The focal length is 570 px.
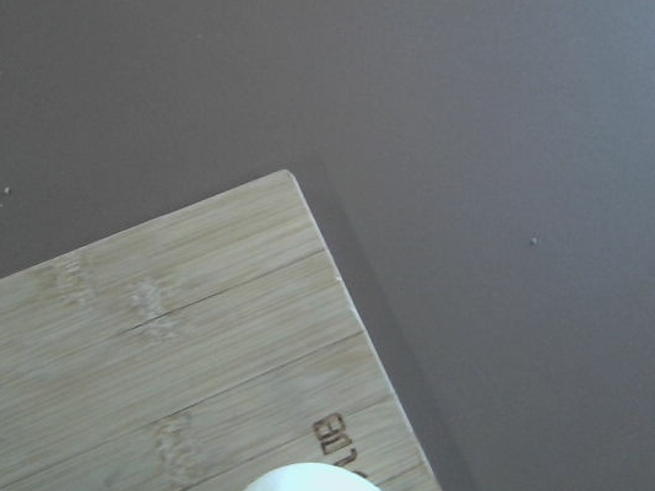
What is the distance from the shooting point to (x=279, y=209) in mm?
205

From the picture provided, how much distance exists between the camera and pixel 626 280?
222 millimetres

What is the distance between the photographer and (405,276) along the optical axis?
21.6 centimetres

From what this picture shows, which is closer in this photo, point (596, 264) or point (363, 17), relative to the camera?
point (596, 264)

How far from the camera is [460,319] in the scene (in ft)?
0.70

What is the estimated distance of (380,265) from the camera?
0.22 m

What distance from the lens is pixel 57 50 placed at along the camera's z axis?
23.2 cm

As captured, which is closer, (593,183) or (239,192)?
(239,192)

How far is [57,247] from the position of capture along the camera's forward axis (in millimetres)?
211

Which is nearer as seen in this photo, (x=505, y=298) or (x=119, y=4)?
(x=505, y=298)

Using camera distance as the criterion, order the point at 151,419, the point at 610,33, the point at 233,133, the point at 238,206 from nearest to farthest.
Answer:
the point at 151,419 < the point at 238,206 < the point at 233,133 < the point at 610,33

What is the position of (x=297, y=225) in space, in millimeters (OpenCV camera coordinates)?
(-11, -7, 203)

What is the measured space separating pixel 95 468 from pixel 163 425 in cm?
2.4

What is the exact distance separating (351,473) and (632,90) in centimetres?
19.3

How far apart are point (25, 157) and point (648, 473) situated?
0.26 meters

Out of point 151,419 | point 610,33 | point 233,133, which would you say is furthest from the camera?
point 610,33

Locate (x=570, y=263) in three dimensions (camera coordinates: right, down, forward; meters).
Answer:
(0.093, 0.007, 0.223)

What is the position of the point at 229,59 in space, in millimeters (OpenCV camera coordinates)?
(-41, -78, 235)

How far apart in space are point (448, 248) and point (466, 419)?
0.204ft

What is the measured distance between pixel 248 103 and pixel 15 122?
3.67 inches

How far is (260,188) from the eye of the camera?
8.13 inches

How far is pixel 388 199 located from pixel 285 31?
0.09 meters

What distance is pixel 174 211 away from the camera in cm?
21.7
